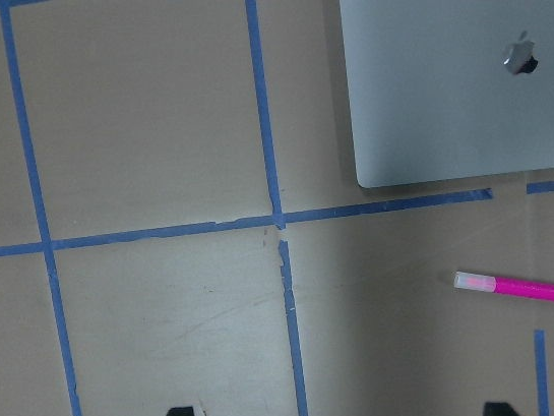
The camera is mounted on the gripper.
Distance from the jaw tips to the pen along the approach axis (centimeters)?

That'd be 28.7 centimetres.

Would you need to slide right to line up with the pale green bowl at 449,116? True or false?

This image doesn't seem to have a pale green bowl in it.

